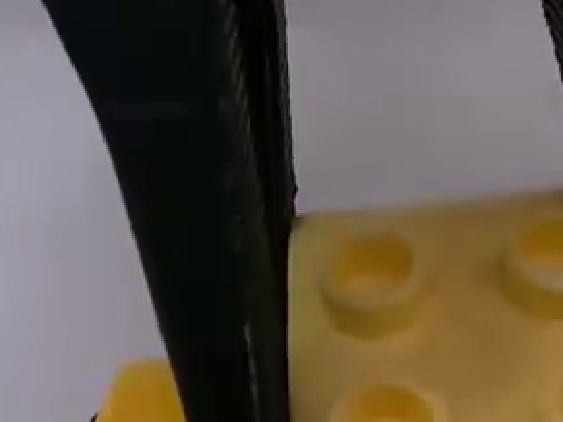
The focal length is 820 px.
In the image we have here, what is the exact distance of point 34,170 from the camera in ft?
0.57

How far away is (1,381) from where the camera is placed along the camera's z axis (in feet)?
0.44

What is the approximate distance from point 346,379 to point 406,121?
4.65 inches

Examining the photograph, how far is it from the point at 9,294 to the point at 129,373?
0.225 ft

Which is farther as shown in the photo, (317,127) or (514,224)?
(317,127)

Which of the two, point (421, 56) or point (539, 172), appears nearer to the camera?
point (539, 172)

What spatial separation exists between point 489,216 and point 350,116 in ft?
0.35

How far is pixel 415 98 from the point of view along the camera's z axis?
185mm

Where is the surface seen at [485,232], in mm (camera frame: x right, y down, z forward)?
(19, 2, 76)

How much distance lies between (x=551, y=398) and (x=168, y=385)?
1.61 inches

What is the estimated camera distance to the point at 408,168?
16.6 centimetres

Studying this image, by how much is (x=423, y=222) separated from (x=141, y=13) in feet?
0.11

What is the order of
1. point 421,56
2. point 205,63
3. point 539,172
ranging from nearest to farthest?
point 205,63 → point 539,172 → point 421,56

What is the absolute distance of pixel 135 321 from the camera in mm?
141

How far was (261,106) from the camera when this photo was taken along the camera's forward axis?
0.09 metres

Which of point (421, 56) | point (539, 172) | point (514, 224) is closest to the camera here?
point (514, 224)

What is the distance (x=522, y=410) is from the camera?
0.06 meters

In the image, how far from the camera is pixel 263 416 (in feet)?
0.19

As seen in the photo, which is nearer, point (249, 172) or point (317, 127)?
point (249, 172)

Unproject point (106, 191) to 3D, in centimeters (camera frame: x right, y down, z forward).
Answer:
(-3.5, -0.3, 16.8)

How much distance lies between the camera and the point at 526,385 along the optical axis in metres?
0.07

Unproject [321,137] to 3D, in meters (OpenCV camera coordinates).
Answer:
(0.009, -0.015, 0.177)
